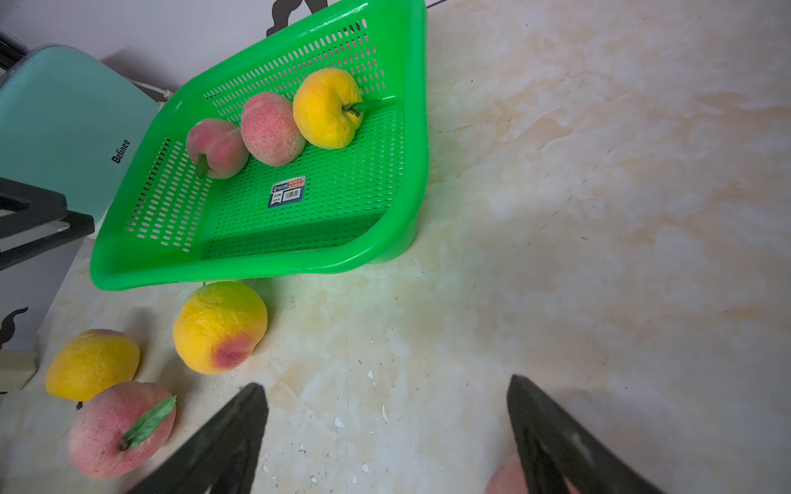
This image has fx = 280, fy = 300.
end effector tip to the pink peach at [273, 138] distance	31 cm
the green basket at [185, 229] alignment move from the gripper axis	27 cm left, 6 cm down
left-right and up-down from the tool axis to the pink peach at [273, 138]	14 cm left, 4 cm up
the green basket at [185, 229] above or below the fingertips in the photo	above
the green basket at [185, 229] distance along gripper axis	26 cm
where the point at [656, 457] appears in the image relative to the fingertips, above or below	below
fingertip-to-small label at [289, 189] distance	31 cm
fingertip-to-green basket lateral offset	27 cm left
